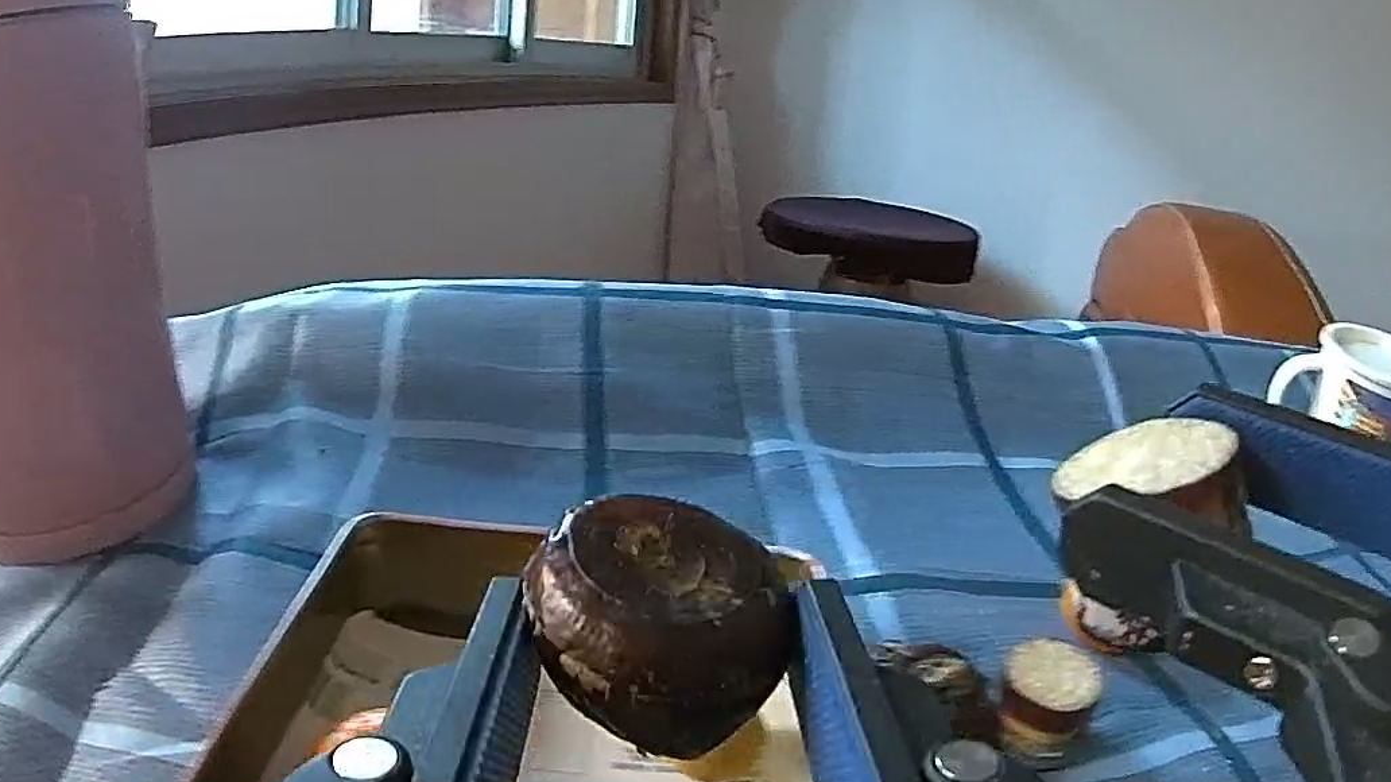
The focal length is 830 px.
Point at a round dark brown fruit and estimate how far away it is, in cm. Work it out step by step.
Pixel: (659, 611)
Edge pixels: (543, 542), (770, 693)
Size in pixels = sqrt((770 - 543)^2 + (693 - 542)^2) = 273 px
Physical size ≈ 3.7 cm
Depth = focal length * physical size / size in pixels = 830 * 3.7 / 273 = 11.2 cm
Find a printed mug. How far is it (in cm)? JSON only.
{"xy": [1363, 398], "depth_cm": 36.1}
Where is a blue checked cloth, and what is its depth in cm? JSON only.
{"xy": [921, 410], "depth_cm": 42.9}
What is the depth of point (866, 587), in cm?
30.5
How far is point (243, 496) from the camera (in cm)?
33.1
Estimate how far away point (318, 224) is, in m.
1.303
